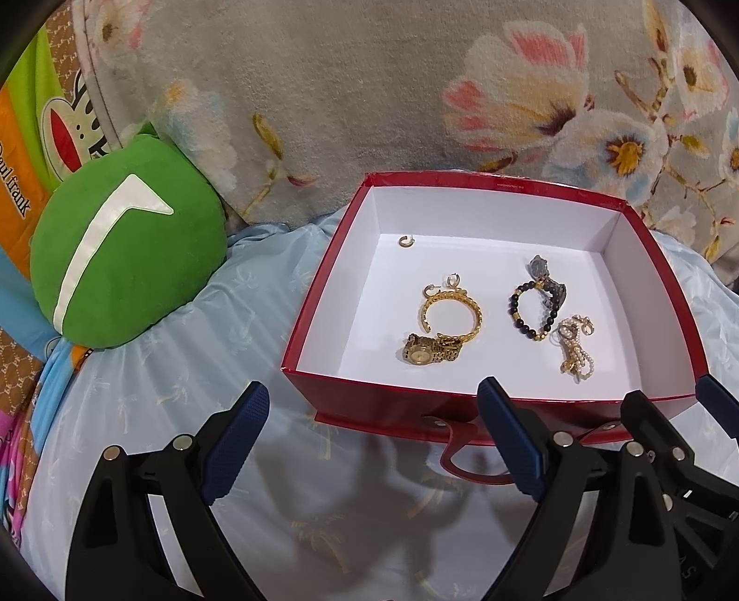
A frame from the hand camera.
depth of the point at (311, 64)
22.9 cm

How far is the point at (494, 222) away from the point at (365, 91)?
21.5 cm

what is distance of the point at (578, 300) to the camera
25.6 cm

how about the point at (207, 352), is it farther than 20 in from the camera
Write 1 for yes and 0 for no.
0

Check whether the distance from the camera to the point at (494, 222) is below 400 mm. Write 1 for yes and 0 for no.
1

